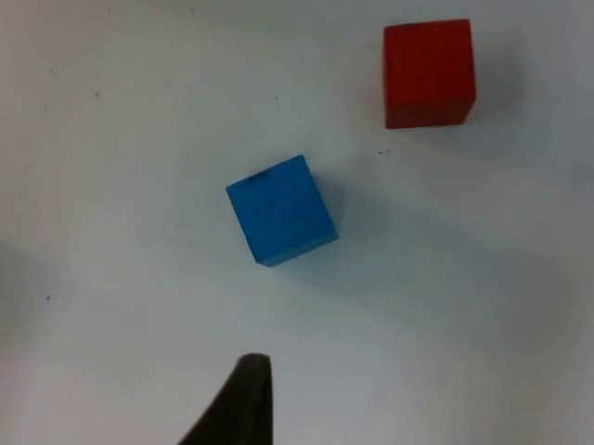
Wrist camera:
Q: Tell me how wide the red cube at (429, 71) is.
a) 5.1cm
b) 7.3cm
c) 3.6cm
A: a)
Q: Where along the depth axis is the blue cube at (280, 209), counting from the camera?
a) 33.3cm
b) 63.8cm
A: a)
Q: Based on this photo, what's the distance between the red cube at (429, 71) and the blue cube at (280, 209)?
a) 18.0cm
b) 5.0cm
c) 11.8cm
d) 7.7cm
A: c)
